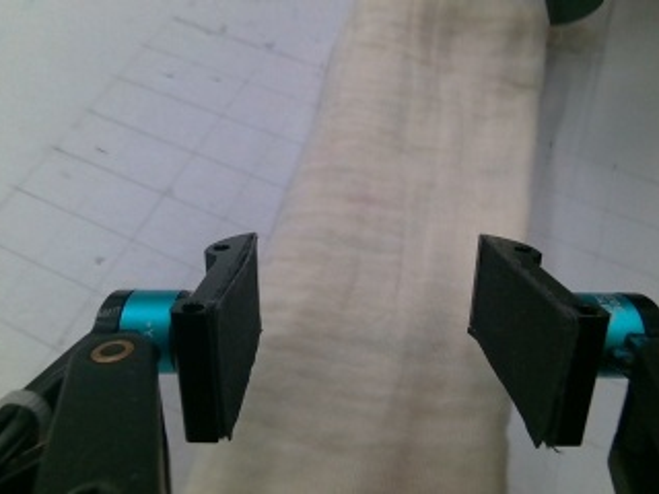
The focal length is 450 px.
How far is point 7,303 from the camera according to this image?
0.135m

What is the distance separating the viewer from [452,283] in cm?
11.8

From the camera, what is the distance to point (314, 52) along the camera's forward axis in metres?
0.187

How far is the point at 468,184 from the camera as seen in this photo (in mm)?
145

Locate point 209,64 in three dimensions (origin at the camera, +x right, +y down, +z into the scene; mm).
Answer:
(-49, -75, 182)

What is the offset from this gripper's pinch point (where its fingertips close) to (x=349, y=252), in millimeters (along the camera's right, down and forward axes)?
(-2, -6, 17)

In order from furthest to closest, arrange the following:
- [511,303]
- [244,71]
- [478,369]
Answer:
[244,71] → [478,369] → [511,303]

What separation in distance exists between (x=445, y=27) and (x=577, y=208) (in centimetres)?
8.2

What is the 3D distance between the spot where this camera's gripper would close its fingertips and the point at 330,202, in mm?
31

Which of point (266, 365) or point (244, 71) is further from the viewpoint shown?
point (244, 71)

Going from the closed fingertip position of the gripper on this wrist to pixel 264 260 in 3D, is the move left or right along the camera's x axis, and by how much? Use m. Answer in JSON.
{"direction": "left", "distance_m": 0.026}

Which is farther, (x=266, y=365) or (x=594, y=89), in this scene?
(x=594, y=89)

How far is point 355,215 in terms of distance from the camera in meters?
0.135

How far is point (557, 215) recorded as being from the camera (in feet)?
0.514

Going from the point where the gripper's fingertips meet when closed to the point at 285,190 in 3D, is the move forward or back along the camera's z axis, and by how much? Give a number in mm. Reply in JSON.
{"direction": "forward", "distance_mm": 43}

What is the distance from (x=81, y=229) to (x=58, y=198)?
16mm

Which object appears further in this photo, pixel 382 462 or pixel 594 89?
pixel 594 89

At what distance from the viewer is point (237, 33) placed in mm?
190

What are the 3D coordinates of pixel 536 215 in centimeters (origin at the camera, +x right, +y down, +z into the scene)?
(7.2, -1.1, 15.7)

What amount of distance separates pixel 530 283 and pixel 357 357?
0.174ft

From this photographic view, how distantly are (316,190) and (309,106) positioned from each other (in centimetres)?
5.4

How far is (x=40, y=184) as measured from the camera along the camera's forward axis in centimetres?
15.4

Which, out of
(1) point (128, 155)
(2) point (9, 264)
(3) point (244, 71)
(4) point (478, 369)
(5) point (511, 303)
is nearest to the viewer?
(5) point (511, 303)

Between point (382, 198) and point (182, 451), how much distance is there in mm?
88

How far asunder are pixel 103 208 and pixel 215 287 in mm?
100

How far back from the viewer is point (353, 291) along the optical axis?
126 mm

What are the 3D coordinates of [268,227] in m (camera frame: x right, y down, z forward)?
(-0.020, -0.007, 0.150)
